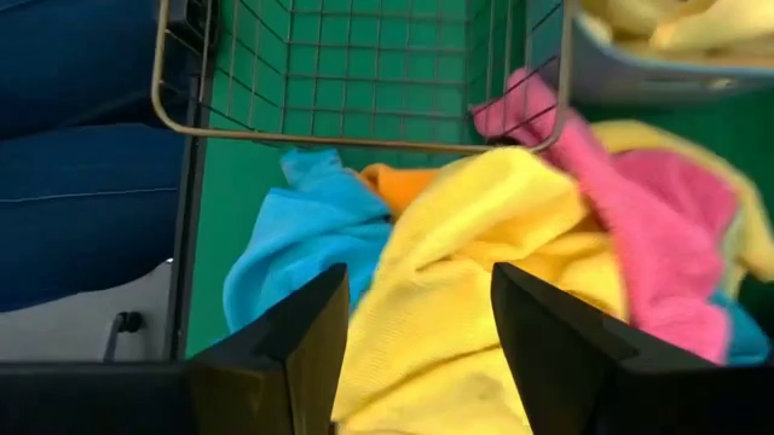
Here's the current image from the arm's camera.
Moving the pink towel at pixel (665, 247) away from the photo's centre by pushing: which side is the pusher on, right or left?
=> left
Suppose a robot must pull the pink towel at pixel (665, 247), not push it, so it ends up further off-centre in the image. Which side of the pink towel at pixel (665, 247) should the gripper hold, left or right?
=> right
